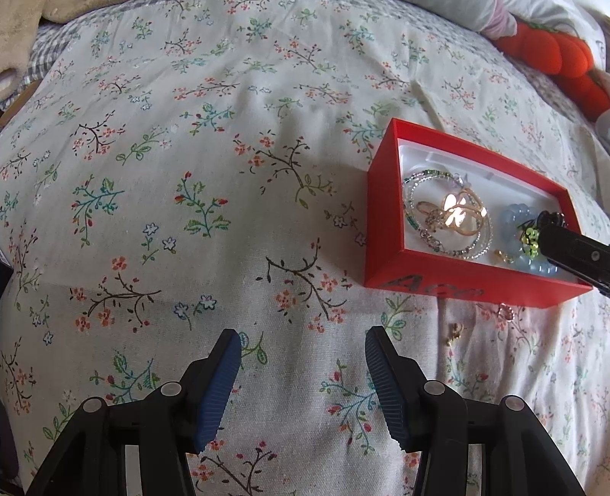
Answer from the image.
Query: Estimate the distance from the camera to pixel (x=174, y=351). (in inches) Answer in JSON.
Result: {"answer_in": 5.2}
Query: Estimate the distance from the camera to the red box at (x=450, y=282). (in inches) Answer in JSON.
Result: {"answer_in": 5.8}
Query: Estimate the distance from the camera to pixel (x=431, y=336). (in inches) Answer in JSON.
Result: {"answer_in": 6.5}
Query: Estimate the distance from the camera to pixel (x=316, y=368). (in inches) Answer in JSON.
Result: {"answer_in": 5.7}
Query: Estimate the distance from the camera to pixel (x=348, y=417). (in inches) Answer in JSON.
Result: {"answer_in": 5.4}
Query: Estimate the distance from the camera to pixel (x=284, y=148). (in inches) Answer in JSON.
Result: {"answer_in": 7.7}
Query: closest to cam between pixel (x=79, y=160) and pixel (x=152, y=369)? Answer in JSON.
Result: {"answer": "pixel (x=152, y=369)"}
